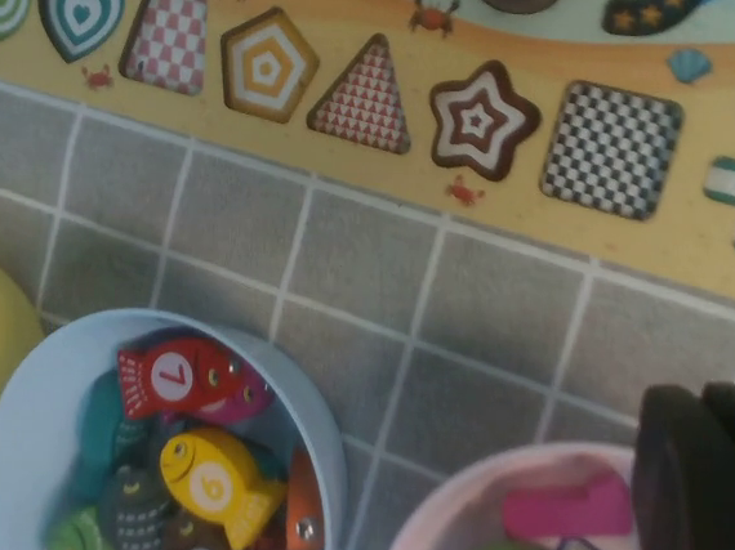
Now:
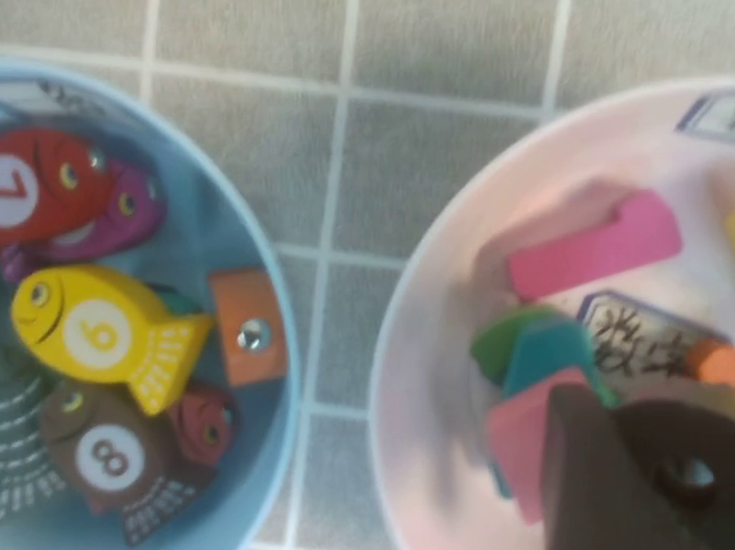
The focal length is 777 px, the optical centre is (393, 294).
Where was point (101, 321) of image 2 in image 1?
[214, 479]
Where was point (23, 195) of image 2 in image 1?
[183, 382]
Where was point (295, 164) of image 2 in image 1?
[369, 384]
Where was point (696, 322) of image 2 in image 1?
out of view
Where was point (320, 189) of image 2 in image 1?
[382, 406]
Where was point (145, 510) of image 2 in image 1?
out of view
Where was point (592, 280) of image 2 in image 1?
[561, 529]
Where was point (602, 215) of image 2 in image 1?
[584, 477]
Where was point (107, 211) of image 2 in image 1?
[234, 399]
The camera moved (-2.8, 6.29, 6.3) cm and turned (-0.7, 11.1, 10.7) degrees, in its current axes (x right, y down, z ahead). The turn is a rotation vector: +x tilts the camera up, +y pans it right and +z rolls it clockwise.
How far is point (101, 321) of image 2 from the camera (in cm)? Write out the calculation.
Same point in image 1: (214, 479)
Lens distortion: small
Corrected for the turn = (214, 479) rotated by (0.7, -11.1, -10.7) degrees = (88, 526)
Parallax in y = 526 - 321 = 205 px
Pixels from centre = 526 - 294 = 232 px
Depth = (focal length * move down - pixels from centre * move ahead) / parallax = (777 * 6.29 - 232 * 6.3) / 205 = (4887.33 - 1461.6) / 205 = 3425.73 / 205 = 16.7 cm
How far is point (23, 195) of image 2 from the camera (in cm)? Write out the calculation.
Same point in image 1: (183, 382)
Lens distortion: small
Corrected for the turn = (183, 382) rotated by (0.7, -11.1, -10.7) degrees = (33, 433)
Parallax in y = 433 - 195 = 238 px
Pixels from centre = 433 - 294 = 139 px
Depth = (focal length * move down - pixels from centre * move ahead) / parallax = (777 * 6.29 - 139 * 6.3) / 238 = (4887.33 - 875.7) / 238 = 4011.63 / 238 = 16.9 cm
